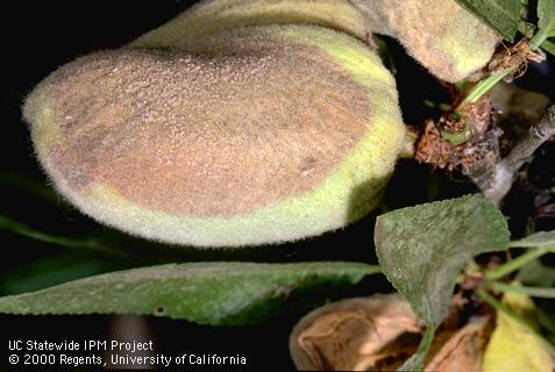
Prompt: How far does the camera sit from the fuzzy almond hull located at x=185, y=137, in metres? Roughly is fine. Leave out the unit.
Response: 0.14

Prompt: How far is the fuzzy almond hull located at x=185, y=137 away from the green leaf located at x=435, y=248, in metres? Roughly is fine. Leave out the unit.
Response: 0.03

Prompt: Note to self: check how much farther the surface at x=27, y=279 is from the camera than the surface at x=463, y=224. Answer in metres. Roughly is fine. Leave out the unit.
Response: 0.07

Prompt: From the camera, how far is the green leaf located at x=435, y=248, in metres? Roughly is fine. Leave out the unit.
Response: 0.14

Prompt: Tell me how far into the scene the surface at x=440, y=250 sits, measured from the camera. Answer in metres. Roughly is fine. Leave out the unit.
Response: 0.14

Prompt: dist the surface at x=303, y=178 to the surface at x=463, y=224, in metres? Roughly is fine. Leave out the unit.
Response: 0.02

